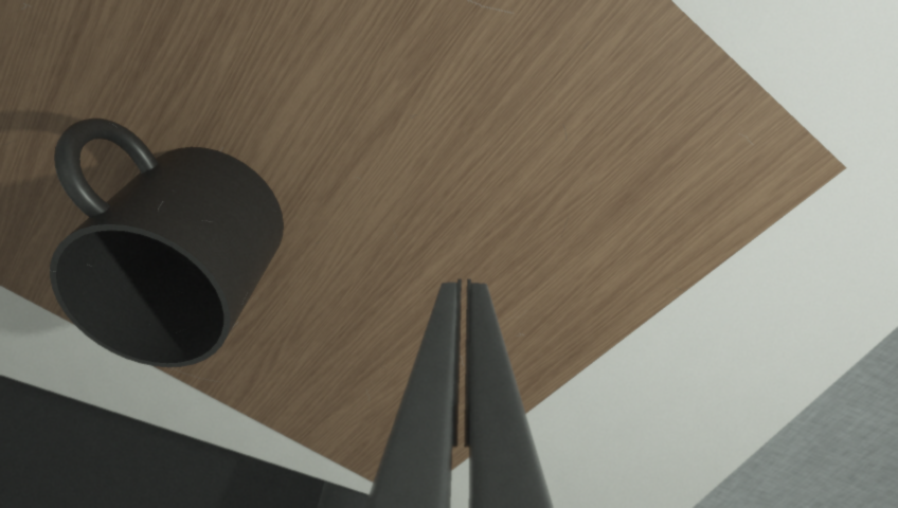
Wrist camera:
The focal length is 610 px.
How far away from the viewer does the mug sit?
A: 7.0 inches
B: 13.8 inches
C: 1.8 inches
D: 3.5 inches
B

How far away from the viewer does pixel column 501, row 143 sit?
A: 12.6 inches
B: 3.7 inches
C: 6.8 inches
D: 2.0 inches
A

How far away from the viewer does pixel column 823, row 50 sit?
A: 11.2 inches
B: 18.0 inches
A

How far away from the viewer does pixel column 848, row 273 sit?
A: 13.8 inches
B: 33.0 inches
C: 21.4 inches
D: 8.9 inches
A

